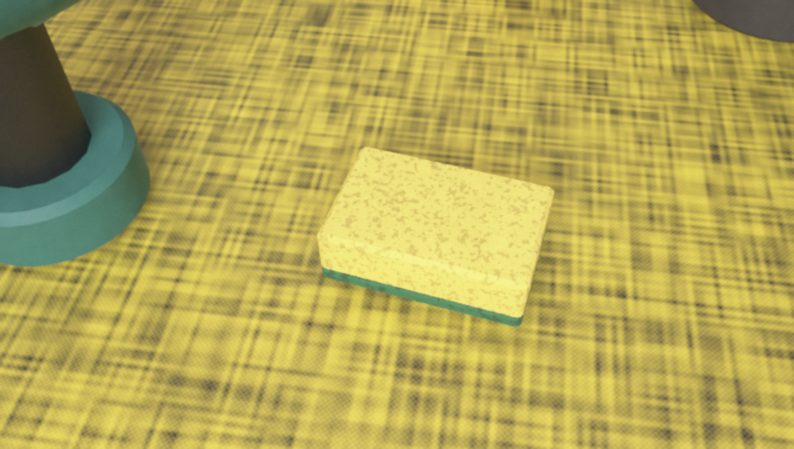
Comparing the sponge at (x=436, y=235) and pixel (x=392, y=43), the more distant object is pixel (x=392, y=43).
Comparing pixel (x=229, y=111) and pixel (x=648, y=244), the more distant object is pixel (x=229, y=111).
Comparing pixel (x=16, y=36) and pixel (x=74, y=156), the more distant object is pixel (x=74, y=156).
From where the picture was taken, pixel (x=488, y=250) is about 0.309 m away.
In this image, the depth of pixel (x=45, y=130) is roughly 0.314 m.
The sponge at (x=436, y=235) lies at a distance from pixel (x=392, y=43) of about 0.171 m.
